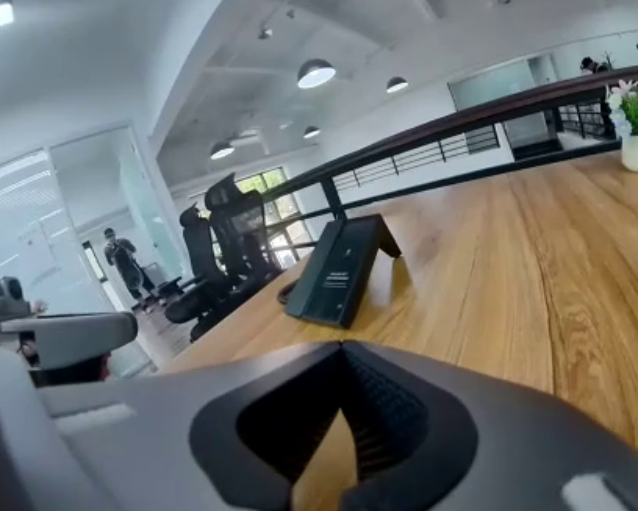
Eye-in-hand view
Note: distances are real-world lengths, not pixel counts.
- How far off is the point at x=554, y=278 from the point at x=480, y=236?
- Estimated: 17.1cm.
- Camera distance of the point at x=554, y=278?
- It's about 20.2cm away.
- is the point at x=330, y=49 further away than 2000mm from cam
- yes
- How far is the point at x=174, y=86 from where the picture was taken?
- 156.3cm, roughly.
